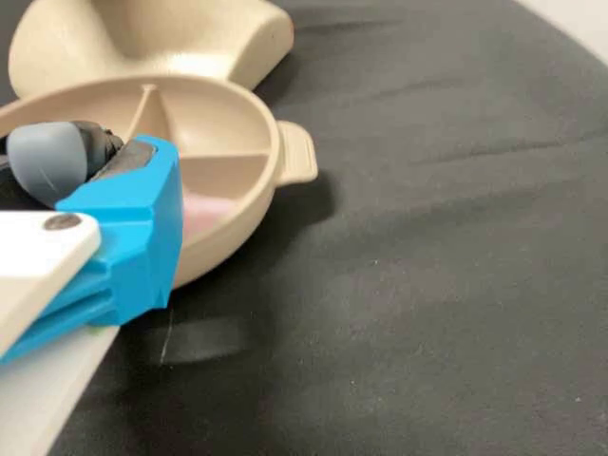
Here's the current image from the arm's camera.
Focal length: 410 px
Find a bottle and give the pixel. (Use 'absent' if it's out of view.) absent
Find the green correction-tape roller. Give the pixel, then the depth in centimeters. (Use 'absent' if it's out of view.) absent
